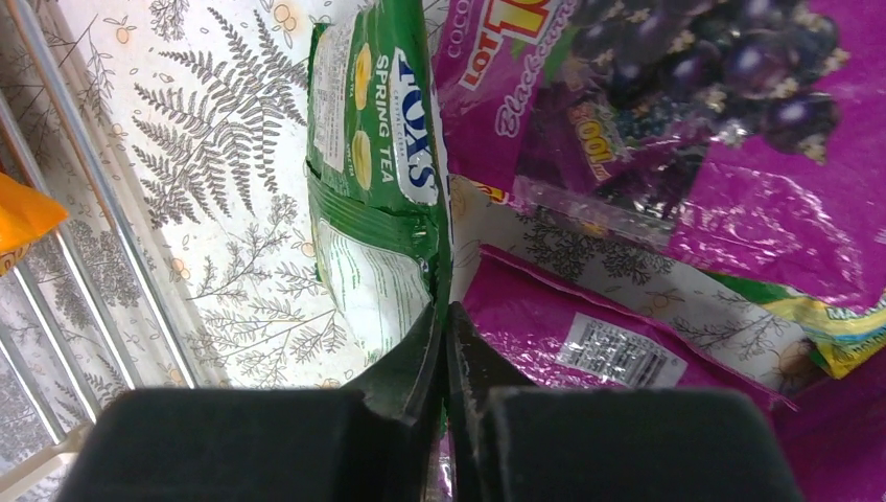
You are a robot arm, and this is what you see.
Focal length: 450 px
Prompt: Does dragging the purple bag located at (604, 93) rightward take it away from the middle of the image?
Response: Yes.

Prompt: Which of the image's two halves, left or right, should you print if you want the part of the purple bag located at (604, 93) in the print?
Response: Right.

